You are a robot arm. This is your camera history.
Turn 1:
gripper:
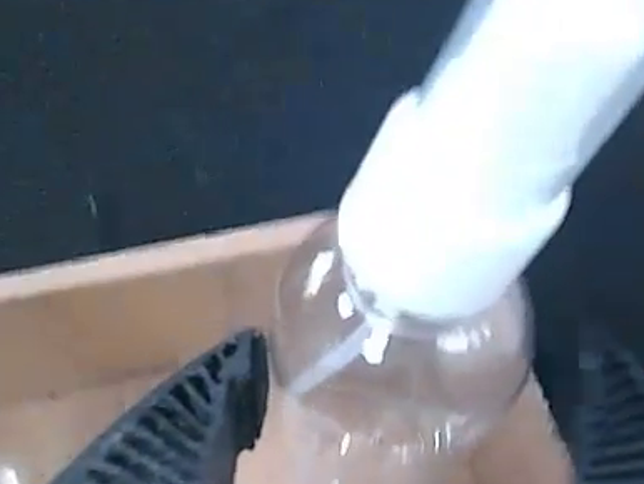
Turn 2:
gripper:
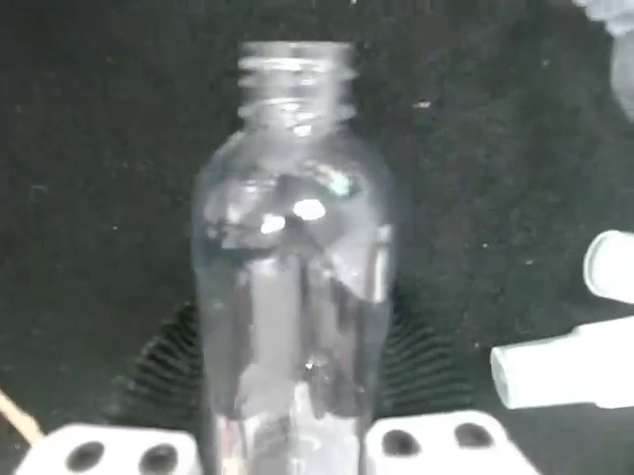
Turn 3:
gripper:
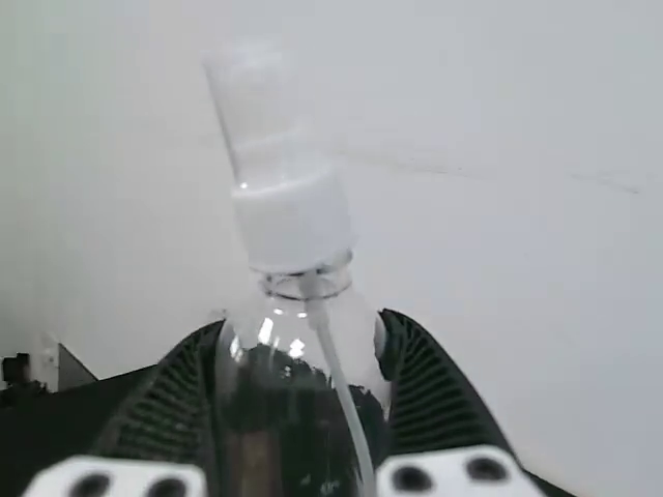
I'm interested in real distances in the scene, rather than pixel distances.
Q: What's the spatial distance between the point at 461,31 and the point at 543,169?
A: about 12.5 centimeters
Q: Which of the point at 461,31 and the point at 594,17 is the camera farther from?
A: the point at 461,31
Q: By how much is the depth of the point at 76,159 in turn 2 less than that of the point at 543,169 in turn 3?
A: 23.0 centimeters
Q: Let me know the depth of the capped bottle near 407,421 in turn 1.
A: about 11.7 centimeters
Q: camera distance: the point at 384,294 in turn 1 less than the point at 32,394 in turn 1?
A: yep
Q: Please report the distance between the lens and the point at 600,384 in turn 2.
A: about 12.0 centimeters
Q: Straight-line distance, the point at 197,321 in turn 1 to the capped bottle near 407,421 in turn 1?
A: about 8.1 centimeters
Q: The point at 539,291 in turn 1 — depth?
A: about 21.5 centimeters
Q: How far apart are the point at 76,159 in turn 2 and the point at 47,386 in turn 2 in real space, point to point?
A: about 7.3 centimeters
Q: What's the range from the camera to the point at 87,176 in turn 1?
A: about 23.2 centimeters
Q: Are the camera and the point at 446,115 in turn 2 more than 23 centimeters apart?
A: nope
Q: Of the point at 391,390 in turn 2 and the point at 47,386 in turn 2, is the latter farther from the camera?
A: yep
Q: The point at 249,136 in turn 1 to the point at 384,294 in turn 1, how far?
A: about 14.7 centimeters
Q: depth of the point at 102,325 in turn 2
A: about 13.0 centimeters
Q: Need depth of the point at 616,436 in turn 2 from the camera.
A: about 14.3 centimeters
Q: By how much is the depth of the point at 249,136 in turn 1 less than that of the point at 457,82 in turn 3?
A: 13.4 centimeters
